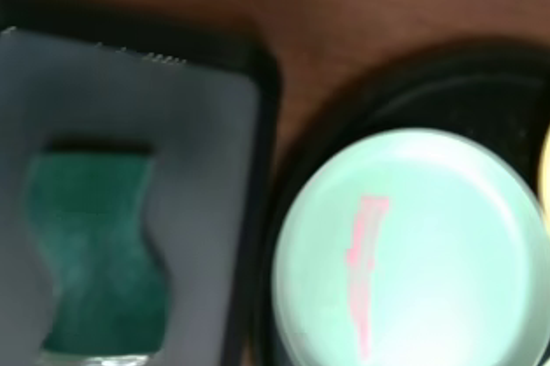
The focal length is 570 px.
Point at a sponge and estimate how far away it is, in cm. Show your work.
Pixel: (88, 184)
Edge pixels: (85, 152), (109, 353)
Span in the image = sqrt((109 - 85)^2 + (353 - 152)^2) = 202 px
Physical span: about 11.1 cm
Depth = focal length * physical span / span in the image = 570 * 11.1 / 202 = 31.3 cm
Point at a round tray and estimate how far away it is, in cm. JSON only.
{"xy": [480, 91], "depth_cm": 39.5}
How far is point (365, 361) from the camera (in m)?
0.36
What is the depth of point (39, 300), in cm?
33.2
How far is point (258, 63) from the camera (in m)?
0.35
